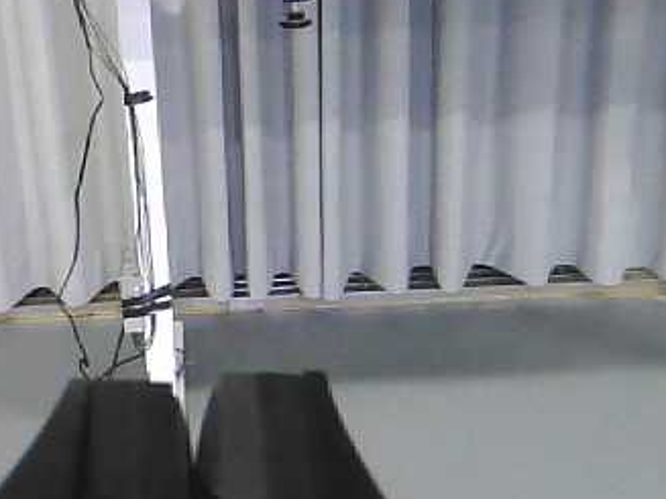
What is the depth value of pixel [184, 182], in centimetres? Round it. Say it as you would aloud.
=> One hundred ninety-four centimetres.
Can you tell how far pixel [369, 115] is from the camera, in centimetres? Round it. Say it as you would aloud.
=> One hundred ninety-two centimetres.
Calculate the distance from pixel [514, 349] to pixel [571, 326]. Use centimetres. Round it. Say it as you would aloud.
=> Fifteen centimetres.
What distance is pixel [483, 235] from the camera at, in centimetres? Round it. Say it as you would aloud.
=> Two hundred nine centimetres.
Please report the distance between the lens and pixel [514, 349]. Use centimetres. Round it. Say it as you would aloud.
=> One hundred ninety-three centimetres.
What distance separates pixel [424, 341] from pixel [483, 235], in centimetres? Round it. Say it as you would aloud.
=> Twenty-seven centimetres.
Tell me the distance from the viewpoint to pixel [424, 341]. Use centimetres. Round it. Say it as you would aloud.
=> One hundred ninety-six centimetres.
